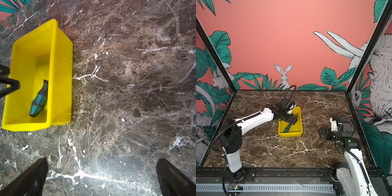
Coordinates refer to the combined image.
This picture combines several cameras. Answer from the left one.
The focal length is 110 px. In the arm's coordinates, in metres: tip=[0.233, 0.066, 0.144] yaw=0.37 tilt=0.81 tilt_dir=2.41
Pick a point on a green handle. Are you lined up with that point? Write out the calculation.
Green handle: pixel (39, 100)
Spot straight below the gripper: (131, 143)
Gap right in the image ≈ -0.228 m
Gap up in the image ≈ 0.095 m
Image right, in the arm's axes = (cos(yaw), sin(yaw)) = (cos(0.37), sin(0.37)) = (0.932, 0.362)
Image up, in the arm's axes = (-sin(yaw), cos(yaw)) = (-0.362, 0.932)
Move = gap right · image right + gap up · image up = -0.228 · (0.932, 0.362) + 0.095 · (-0.362, 0.932) = (-0.247, 0.006) m
New position = tip + move = (0.233, 0.066) + (-0.247, 0.006) = (-0.014, 0.072) m
Distance to move = √((-0.247)² + 0.006²) = 0.247 m
Lined up (within 0.02 m)? 0.247 ≥ 0.02, so no
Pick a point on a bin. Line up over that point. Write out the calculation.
Bin: pixel (60, 84)
Spot straight below the gripper: (131, 143)
Gap right in the image ≈ -0.142 m
Gap up in the image ≈ 0.117 m
Image right, in the arm's axes = (cos(yaw), sin(yaw)) = (cos(0.37), sin(0.37)) = (0.932, 0.362)
Image up, in the arm's axes = (-sin(yaw), cos(yaw)) = (-0.362, 0.932)
Move = gap right · image right + gap up · image up = -0.142 · (0.932, 0.362) + 0.117 · (-0.362, 0.932) = (-0.175, 0.058) m
New position = tip + move = (0.233, 0.066) + (-0.175, 0.058) = (0.058, 0.124) m
Distance to move = √((-0.175)² + 0.058²) = 0.184 m
Already lined up (within 0.02 m)? 0.184 ≥ 0.02, so no
